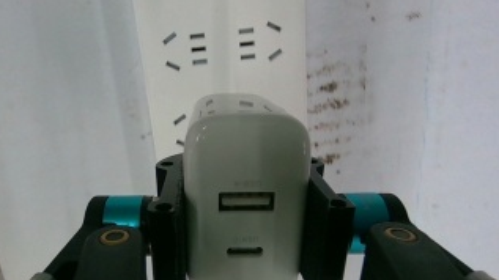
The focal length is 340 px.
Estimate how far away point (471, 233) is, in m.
0.238
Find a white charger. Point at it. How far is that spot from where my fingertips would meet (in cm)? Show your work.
Where the fingertips would meet: pixel (229, 202), depth ≈ 11.2 cm
White charger: pixel (246, 222), depth ≈ 9.3 cm
Ahead = object depth − fingertip depth = 9.3 − 11.2 = -1.9 cm
Right of the fingertips ≈ 0.3 cm
Down from the fingertips ≈ 0.4 cm
Distance = √(ahead² + right² + down²) = √((-1.9)² + 0.3² + 0.4²) = 2.0 cm
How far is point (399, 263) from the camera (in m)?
0.064
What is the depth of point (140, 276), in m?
0.063
